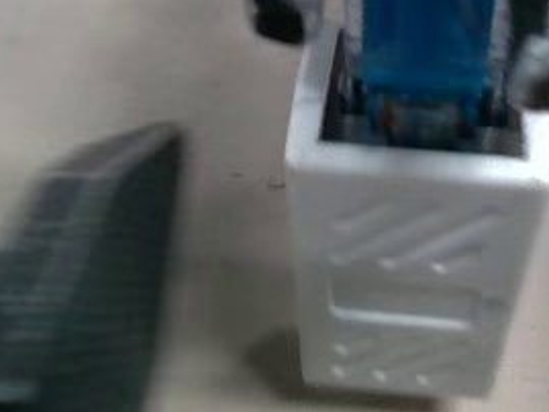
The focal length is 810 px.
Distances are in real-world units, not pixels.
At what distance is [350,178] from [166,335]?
3.6 centimetres

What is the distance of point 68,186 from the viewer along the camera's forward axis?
0.268 feet

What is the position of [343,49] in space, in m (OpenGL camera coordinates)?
(0.007, 0.016, -0.081)

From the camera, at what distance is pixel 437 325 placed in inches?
3.16

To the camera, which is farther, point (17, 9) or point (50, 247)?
point (17, 9)

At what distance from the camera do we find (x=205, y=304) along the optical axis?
9.9cm

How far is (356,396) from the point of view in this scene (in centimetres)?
9.3

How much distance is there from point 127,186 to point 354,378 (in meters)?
0.031

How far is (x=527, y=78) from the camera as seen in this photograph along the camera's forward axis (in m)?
0.052

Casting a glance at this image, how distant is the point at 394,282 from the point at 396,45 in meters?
0.023

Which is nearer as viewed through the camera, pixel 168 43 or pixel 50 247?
pixel 50 247

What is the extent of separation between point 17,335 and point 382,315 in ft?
0.110

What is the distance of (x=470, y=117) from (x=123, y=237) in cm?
3.6

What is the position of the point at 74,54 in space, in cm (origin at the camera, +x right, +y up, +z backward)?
(-3.1, 2.4, -12.5)

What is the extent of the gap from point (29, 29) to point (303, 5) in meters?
0.087

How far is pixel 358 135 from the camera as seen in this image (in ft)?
0.252

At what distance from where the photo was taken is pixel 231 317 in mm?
98

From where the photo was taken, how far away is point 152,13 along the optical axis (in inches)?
5.07

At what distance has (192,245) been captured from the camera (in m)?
0.103

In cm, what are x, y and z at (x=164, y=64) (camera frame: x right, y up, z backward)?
(-1.6, 2.2, -12.1)
